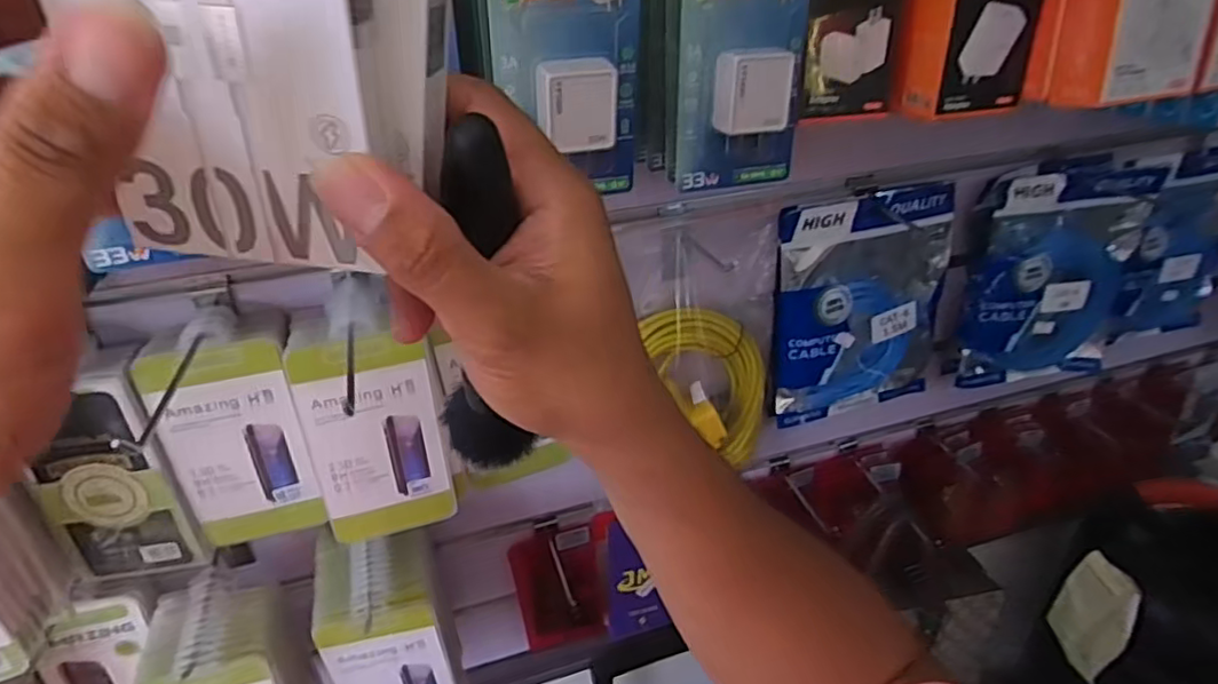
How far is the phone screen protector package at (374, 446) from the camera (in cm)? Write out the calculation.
Edges: (303, 311), (357, 542)
Real span ≈ 16.8 cm
Apparent span = sqrt((357 - 303)^2 + (542 - 311)^2) = 237 px
Focal length ≈ 690 px
Depth = focal length * real span / apparent span = 690 * 16.8 / 237 = 48.9 cm
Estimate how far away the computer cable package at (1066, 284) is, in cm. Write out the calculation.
Edges: (1073, 158), (1074, 372)
Real span ≈ 21.5 cm
Apparent span = sqrt((1074 - 1073)^2 + (372 - 158)^2) = 214 px
Depth = focal length * real span / apparent span = 690 * 21.5 / 214 = 69.3 cm
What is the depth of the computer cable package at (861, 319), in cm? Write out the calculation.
Edges: (952, 182), (778, 425)
Real span ≈ 28.7 cm
Apparent span = sqrt((952 - 778)^2 + (425 - 182)^2) = 299 px
Depth = focal length * real span / apparent span = 690 * 28.7 / 299 = 66.2 cm
